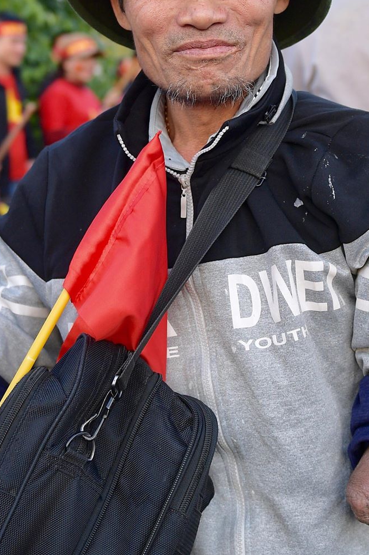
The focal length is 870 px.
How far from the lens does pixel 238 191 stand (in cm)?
142

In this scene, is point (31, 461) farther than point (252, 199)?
No

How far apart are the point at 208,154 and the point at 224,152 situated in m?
0.03

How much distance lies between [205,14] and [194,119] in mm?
193

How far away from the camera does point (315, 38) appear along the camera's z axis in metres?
3.02

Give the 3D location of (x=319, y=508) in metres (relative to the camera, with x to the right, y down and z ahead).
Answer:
(0.22, 0.38, 1.43)

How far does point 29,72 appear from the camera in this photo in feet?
22.4

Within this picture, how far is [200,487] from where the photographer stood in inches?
50.7

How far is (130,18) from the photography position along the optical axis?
1.58 meters

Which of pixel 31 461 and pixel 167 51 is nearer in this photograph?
pixel 31 461

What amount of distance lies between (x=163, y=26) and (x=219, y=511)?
0.84 meters

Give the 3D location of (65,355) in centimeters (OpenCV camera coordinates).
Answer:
(-19, 12, 136)

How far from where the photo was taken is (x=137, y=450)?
1280 millimetres

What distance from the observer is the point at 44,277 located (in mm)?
1603

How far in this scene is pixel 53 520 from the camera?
1206 mm

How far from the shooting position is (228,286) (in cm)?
142

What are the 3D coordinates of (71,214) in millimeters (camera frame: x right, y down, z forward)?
(-207, -115, 1610)

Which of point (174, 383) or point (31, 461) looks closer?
point (31, 461)

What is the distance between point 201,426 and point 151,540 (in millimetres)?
181

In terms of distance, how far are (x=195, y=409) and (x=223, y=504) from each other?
8.8 inches

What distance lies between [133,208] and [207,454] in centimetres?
39
